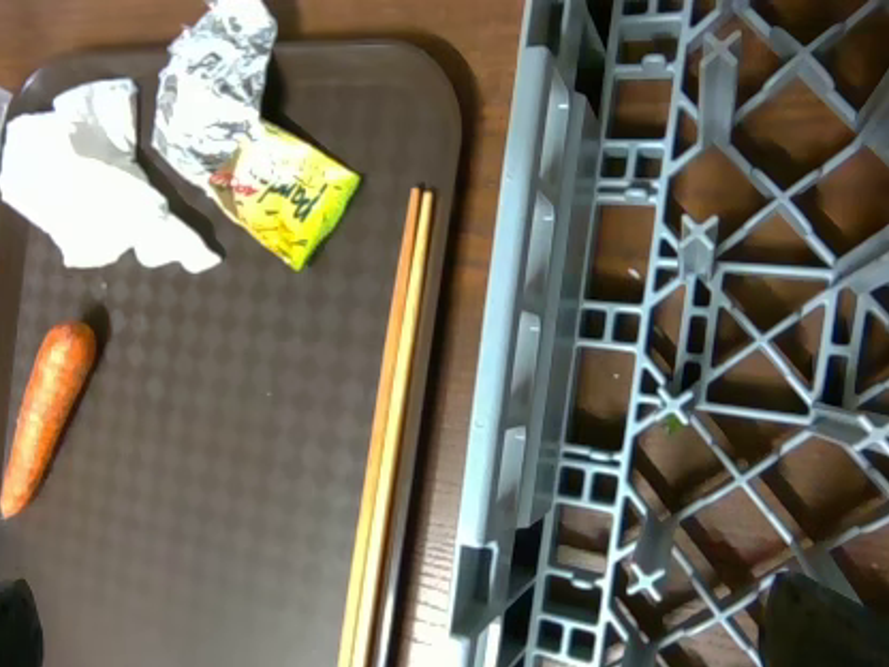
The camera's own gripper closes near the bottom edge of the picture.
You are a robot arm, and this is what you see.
**Question:** Within 3 centimeters, is the end effector aimed at the grey rack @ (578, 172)?
**Answer:** no

**Question:** how far ahead along the gripper direction is the brown tray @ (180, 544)
Reply in plain English.
**Answer:** 24.1 centimeters more.

**Question:** Where's the carrot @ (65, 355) relative to the claw, left or right? Reply in plain English.
**Answer:** Left.

**Question:** so is the brown tray left of the tool tip or what
**Answer:** yes

